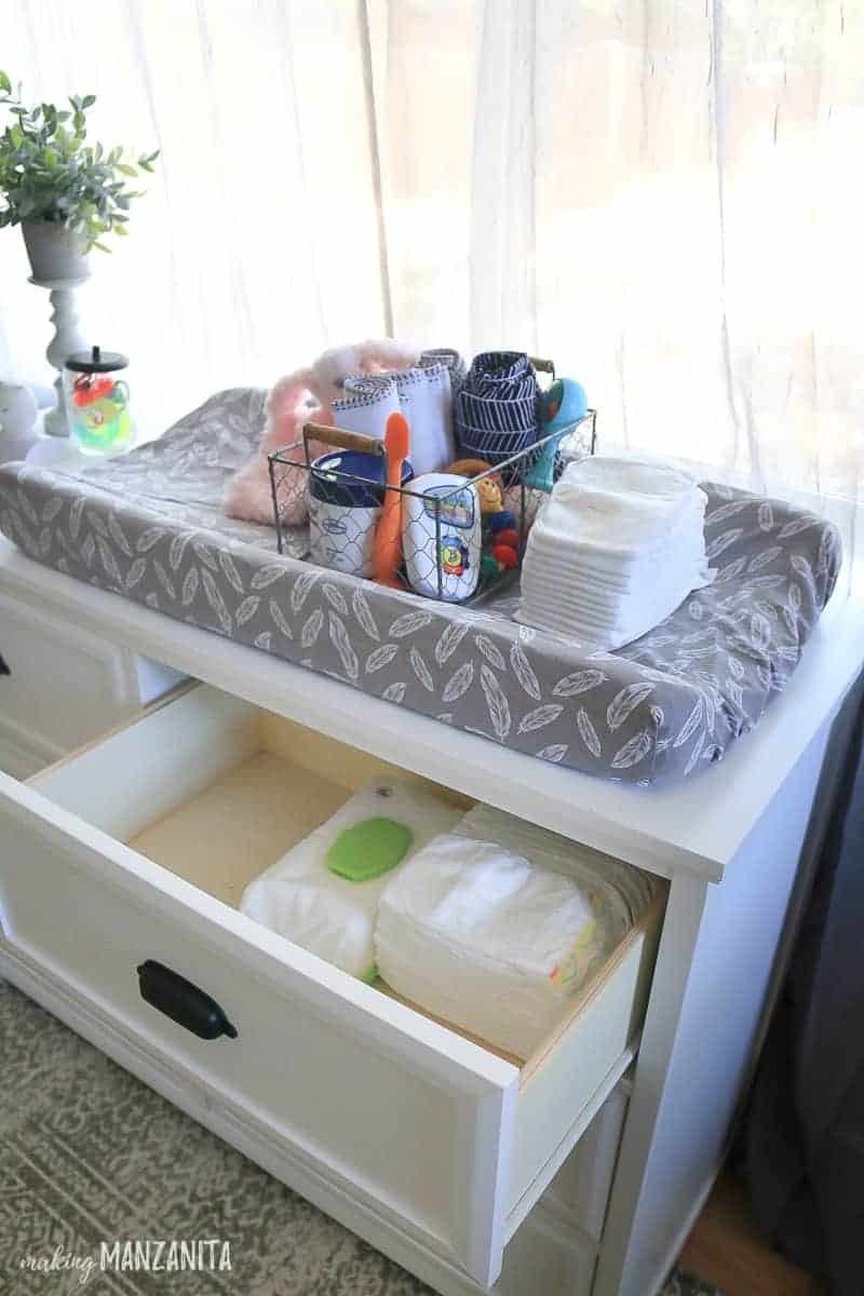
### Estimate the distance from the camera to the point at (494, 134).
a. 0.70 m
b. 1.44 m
b.

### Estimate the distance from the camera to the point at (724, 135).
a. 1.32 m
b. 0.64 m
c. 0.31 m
a.

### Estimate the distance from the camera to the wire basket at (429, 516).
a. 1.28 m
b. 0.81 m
a.

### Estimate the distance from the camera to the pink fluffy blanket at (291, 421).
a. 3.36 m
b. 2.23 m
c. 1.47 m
c.

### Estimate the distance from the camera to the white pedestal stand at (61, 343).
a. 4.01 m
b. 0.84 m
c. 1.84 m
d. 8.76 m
c.

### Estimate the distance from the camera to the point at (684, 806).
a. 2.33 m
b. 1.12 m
b.

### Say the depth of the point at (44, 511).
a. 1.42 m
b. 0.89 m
a.

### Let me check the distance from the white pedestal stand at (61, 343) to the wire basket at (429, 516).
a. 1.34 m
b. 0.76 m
b.

